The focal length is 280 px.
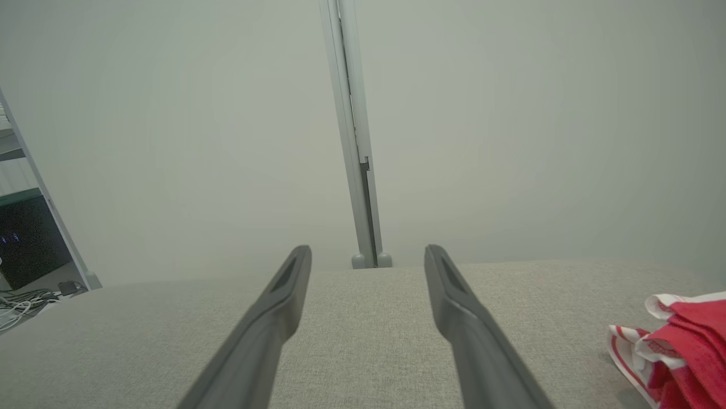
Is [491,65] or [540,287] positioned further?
[491,65]

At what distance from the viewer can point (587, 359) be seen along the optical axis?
0.222m

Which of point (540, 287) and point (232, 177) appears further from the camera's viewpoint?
point (232, 177)

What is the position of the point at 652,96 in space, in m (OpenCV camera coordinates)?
(0.591, -0.222, 0.568)

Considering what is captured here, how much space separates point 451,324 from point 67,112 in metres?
1.148

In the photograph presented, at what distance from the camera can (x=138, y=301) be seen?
1.425ft

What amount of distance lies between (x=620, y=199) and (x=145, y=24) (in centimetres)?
118.3

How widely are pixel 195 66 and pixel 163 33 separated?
0.333 ft

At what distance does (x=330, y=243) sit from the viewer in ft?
2.567

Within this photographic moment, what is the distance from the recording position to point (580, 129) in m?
0.608

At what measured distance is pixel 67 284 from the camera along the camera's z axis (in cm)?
128.2

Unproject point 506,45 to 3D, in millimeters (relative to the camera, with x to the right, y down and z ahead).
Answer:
(290, -321, 589)

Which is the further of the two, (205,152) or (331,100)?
(205,152)

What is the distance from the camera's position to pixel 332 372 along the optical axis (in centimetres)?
23.9

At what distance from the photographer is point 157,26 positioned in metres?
0.679

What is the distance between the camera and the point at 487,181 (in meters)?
0.670

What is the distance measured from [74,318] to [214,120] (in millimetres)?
507
